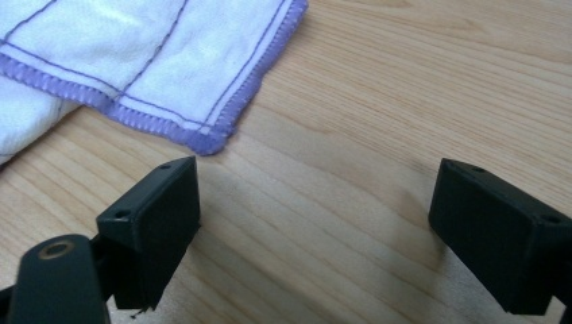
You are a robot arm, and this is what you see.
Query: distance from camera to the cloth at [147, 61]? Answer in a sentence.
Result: The range from the camera to the cloth at [147, 61] is 12.4 centimeters.
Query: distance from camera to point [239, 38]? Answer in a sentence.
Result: The range from the camera to point [239, 38] is 13.3 centimeters.
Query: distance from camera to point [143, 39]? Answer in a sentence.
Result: The range from the camera to point [143, 39] is 12.3 centimeters.
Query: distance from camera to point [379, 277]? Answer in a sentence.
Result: The range from the camera to point [379, 277] is 9.3 centimeters.
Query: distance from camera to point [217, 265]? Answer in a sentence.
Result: The range from the camera to point [217, 265] is 9.5 centimeters.
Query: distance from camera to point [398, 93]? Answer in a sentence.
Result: The range from the camera to point [398, 93] is 12.7 centimeters.
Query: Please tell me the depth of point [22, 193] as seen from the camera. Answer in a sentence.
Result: Point [22, 193] lies at roughly 10.7 centimeters from the camera.
